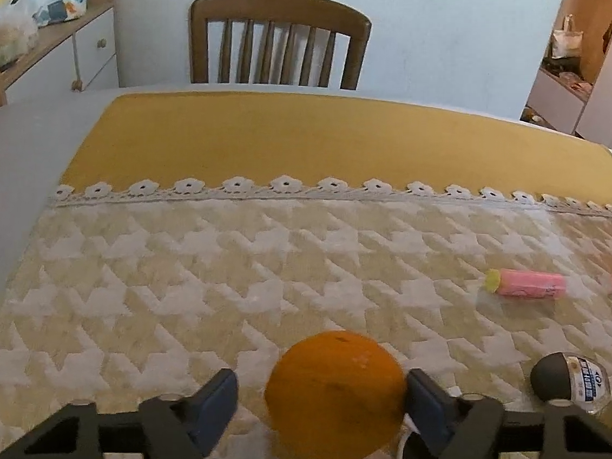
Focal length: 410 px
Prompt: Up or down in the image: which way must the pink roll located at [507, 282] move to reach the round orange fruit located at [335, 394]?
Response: Down

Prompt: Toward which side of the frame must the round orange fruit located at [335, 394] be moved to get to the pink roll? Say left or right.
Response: Right

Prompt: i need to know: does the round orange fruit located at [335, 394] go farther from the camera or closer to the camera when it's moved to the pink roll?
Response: Farther

